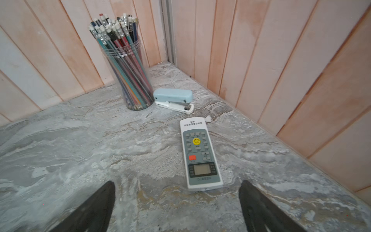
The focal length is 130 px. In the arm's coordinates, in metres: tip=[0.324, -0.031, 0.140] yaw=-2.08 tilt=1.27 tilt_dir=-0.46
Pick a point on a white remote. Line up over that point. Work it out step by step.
White remote: at (200, 154)
Spot straight below the gripper: (187, 220)
Gap right in the picture ≈ 0.029 m
Gap up in the picture ≈ 0.085 m
Picture right, in the arm's axes = (cos(yaw), sin(yaw)) = (cos(-2.08), sin(-2.08)) = (-0.487, -0.873)
Picture up, in the arm's axes = (-sin(yaw), cos(yaw)) = (0.873, -0.487)
Move = gap right * picture right + gap up * picture up = 0.029 * (-0.487, -0.873) + 0.085 * (0.873, -0.487) = (0.060, -0.067) m
Goal = tip + move = (0.324, -0.031) + (0.060, -0.067) = (0.384, -0.098) m
Length of the move = sqrt(0.060^2 + (-0.067)^2) = 0.090 m
Lined up before moving (within 0.02 m)? 0.090 >= 0.02, so no
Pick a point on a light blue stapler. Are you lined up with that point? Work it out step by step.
Light blue stapler: at (172, 99)
Spot straight below the gripper: (187, 220)
Gap right in the picture ≈ -0.019 m
Gap up in the picture ≈ 0.210 m
Picture right, in the arm's axes = (cos(yaw), sin(yaw)) = (cos(-2.08), sin(-2.08)) = (-0.487, -0.873)
Picture up, in the arm's axes = (-sin(yaw), cos(yaw)) = (0.873, -0.487)
Move = gap right * picture right + gap up * picture up = -0.019 * (-0.487, -0.873) + 0.210 * (0.873, -0.487) = (0.193, -0.086) m
Goal = tip + move = (0.324, -0.031) + (0.193, -0.086) = (0.517, -0.117) m
Length of the move = sqrt(0.193^2 + (-0.086)^2) = 0.211 m
Lined up (within 0.02 m)? 0.211 >= 0.02, so no
